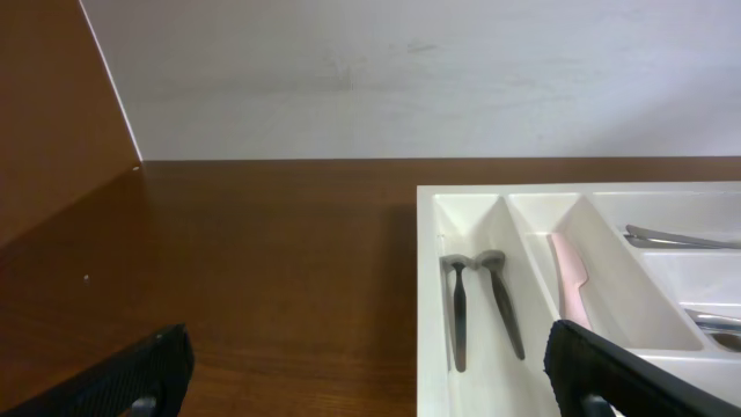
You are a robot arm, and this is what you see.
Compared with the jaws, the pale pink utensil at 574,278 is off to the right.
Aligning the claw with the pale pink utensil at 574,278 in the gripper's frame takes 0.19 m right and 0.14 m down.
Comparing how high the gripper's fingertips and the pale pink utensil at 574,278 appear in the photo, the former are lower.
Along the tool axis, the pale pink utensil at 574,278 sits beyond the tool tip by 0.21 m.
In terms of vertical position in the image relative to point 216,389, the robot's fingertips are further up.
